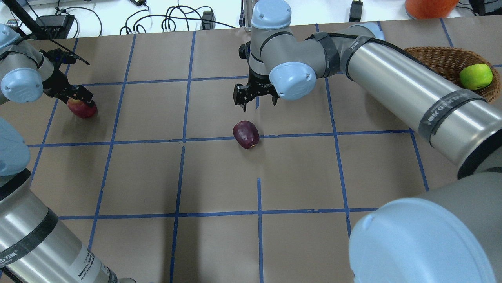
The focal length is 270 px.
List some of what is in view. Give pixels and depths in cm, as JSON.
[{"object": "black power adapter", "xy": [59, 26], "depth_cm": 122.5}, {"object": "orange round object", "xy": [420, 9], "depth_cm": 110.2}]
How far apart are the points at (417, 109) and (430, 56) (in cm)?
72.6
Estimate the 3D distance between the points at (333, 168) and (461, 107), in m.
0.526
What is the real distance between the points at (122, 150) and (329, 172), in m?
0.660
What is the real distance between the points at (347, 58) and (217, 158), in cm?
51.2
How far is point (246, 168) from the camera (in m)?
0.841
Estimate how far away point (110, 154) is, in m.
0.885
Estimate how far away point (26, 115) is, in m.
0.976
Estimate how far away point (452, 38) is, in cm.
100.0
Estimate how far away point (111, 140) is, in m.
0.908
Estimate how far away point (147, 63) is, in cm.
103.7
